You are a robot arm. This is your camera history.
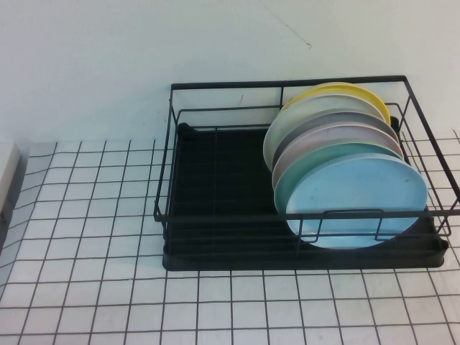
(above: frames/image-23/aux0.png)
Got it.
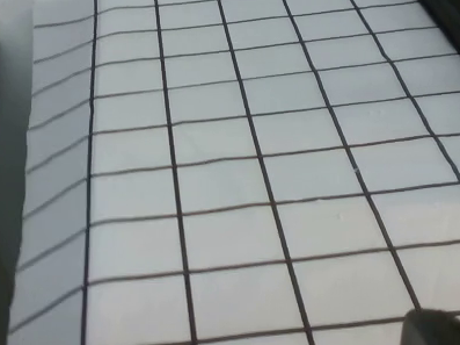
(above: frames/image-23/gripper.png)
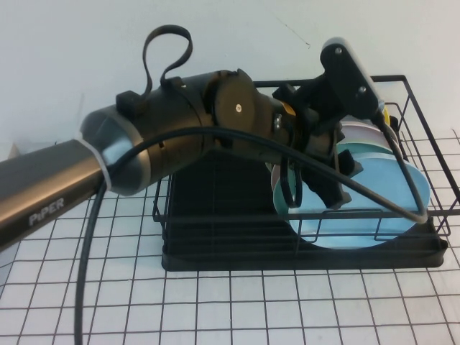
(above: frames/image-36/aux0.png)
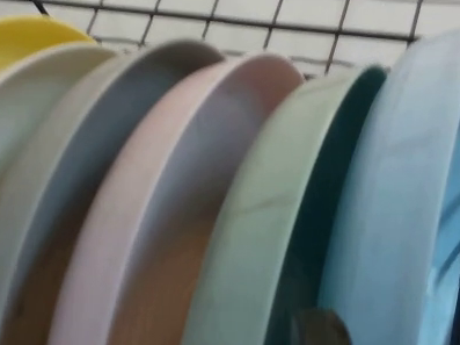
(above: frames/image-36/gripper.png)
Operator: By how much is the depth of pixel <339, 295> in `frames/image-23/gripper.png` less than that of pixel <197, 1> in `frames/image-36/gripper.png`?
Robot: 171 mm
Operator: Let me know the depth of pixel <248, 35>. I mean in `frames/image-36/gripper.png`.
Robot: 496 mm
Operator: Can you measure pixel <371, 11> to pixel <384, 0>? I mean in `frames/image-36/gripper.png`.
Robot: 12 mm
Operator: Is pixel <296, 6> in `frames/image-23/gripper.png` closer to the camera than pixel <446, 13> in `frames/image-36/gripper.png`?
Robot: no
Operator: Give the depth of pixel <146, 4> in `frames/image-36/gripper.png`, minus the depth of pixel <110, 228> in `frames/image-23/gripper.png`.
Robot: 145 mm
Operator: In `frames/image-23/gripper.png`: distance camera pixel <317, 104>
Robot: 477 mm
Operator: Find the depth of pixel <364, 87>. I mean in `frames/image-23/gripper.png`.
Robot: 490 mm
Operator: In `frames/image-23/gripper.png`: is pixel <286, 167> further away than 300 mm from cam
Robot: yes
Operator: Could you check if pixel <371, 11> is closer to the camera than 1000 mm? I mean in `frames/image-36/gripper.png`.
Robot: yes
